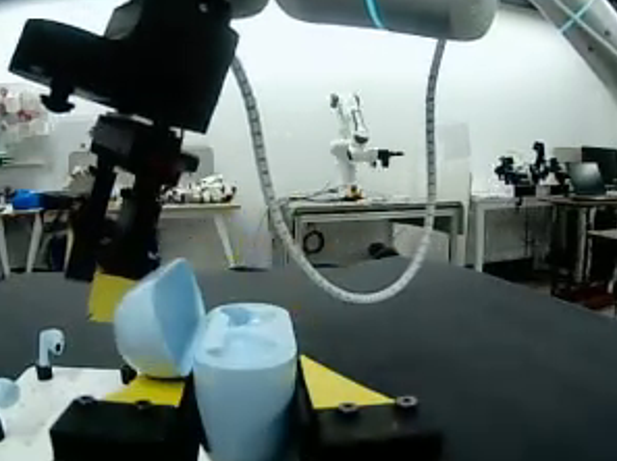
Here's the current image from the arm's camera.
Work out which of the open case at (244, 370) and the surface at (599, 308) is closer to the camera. open case at (244, 370)
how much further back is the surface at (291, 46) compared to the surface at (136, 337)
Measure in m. 2.94
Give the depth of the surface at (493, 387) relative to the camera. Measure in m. 0.26
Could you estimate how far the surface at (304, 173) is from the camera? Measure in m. 3.08
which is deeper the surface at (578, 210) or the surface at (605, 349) surface at (578, 210)
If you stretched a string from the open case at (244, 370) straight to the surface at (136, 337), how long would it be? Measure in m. 0.03
